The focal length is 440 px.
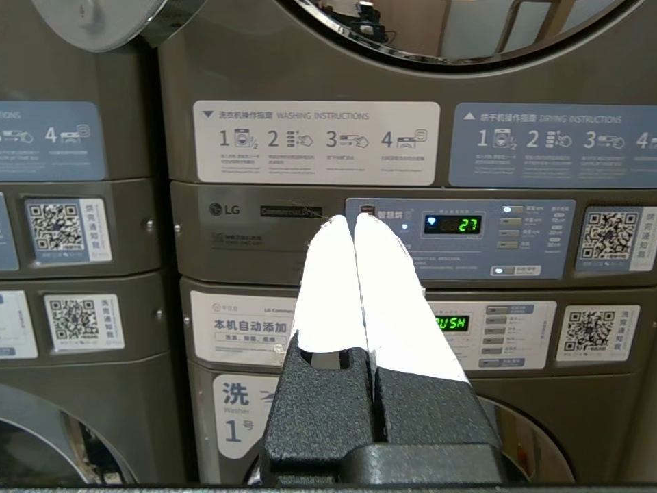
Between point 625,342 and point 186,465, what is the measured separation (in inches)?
27.62

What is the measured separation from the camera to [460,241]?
548 mm

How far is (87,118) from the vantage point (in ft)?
1.730

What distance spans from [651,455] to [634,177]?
0.458 m

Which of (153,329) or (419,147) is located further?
(153,329)

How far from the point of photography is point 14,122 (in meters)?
0.518

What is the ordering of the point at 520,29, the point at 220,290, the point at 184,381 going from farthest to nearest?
the point at 184,381 > the point at 220,290 > the point at 520,29

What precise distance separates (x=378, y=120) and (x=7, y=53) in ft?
1.417

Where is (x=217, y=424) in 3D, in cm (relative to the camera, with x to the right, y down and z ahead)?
(-16.3, 26.1, 64.7)

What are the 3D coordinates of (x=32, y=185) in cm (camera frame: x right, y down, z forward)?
(-37.0, -7.7, 54.2)

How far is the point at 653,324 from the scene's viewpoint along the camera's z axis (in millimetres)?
627

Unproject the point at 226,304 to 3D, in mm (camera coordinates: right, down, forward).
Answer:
(-136, 76, 588)

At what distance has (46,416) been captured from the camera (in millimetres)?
652

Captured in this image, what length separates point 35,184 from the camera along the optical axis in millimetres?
542

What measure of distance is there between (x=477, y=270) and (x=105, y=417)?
578mm

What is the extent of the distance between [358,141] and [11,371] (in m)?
0.578

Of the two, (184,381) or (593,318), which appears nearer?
(593,318)

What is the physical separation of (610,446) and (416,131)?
1.897 feet

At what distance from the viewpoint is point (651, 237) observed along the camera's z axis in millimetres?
575

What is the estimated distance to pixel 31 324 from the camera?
23.57 inches

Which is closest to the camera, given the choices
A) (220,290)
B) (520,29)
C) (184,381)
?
(520,29)

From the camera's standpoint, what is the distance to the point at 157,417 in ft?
2.228

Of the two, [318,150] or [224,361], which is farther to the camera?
[224,361]
